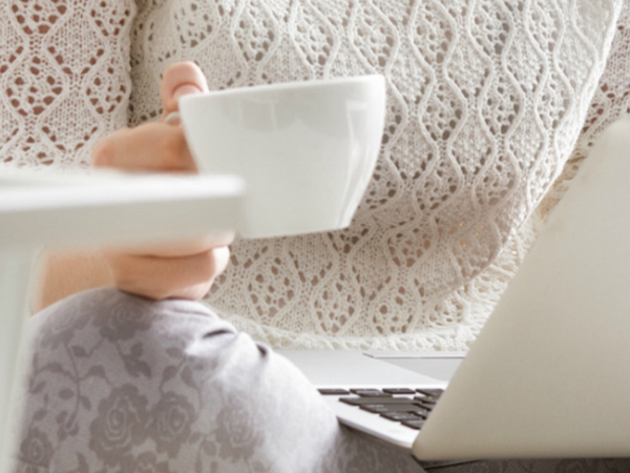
I'd like to know the width of the white coffee cup. (in cm) Return JSON.
Answer:
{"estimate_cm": 9.5}
